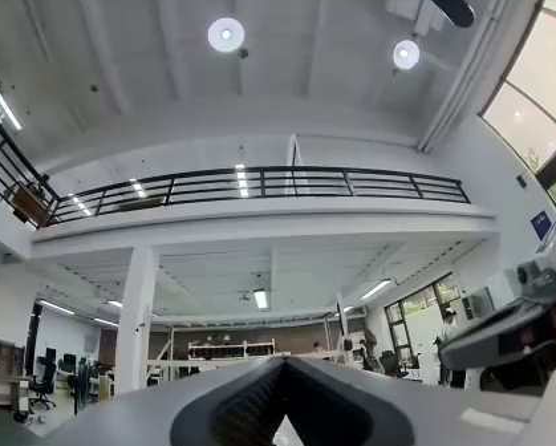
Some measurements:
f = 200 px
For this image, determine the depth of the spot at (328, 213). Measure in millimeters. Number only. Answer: 2360
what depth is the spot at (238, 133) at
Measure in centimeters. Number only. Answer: 396.6
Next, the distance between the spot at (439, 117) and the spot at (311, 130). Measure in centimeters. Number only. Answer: 286.7
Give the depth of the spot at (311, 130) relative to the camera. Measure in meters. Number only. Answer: 4.059
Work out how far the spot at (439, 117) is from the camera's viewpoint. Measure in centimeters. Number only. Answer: 351.8
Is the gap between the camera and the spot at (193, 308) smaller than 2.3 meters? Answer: No
